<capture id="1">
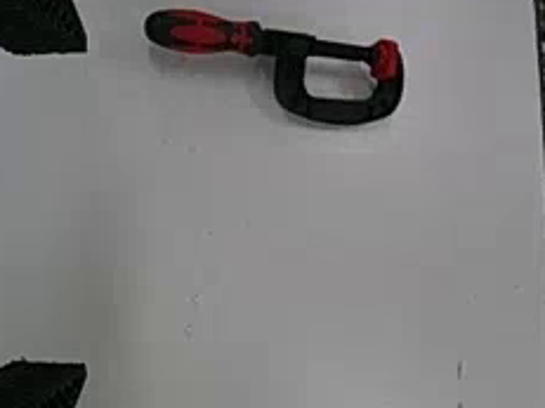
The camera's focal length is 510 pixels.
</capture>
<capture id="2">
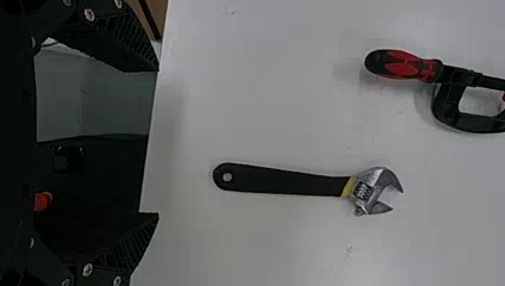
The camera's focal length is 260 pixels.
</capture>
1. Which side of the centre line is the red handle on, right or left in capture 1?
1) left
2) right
1
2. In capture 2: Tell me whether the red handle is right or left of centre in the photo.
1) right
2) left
1
